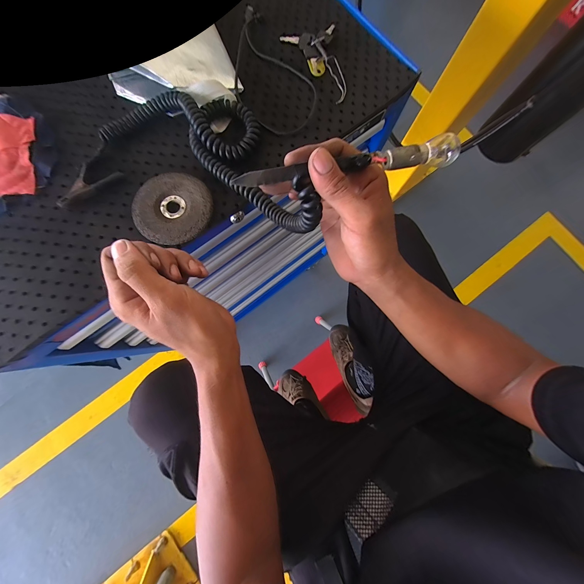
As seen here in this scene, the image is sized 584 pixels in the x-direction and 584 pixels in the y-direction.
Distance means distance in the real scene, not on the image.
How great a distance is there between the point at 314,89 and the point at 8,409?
5.365 feet

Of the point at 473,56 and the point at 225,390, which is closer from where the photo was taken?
the point at 225,390

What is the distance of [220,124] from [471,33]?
0.889m

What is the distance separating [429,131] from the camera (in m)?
1.013

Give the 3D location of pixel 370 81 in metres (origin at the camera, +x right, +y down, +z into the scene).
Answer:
(0.116, -0.312, 0.367)

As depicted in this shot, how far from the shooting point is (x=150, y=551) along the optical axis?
1.015 meters

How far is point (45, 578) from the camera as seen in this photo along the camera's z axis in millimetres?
985

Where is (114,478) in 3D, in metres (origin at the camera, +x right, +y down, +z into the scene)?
(-0.766, 0.802, 1.067)

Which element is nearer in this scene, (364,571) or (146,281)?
(146,281)

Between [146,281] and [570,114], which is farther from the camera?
[570,114]

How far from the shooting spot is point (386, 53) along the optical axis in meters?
0.376

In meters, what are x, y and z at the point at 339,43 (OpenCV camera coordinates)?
(0.071, -0.375, 0.374)

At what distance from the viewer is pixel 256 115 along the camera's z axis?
35.0cm

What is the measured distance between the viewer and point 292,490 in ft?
1.217

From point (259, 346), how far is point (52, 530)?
111.9cm

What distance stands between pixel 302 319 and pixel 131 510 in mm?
1100

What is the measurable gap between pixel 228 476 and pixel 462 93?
1.218m

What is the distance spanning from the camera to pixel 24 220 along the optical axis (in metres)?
0.309

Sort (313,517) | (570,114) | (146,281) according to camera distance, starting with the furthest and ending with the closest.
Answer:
(570,114) → (313,517) → (146,281)

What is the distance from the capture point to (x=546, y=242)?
1420 mm

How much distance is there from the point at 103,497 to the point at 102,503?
22 mm

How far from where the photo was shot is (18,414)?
3.539ft

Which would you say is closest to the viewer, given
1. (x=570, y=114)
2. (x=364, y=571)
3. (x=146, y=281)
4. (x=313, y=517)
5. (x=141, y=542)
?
(x=146, y=281)
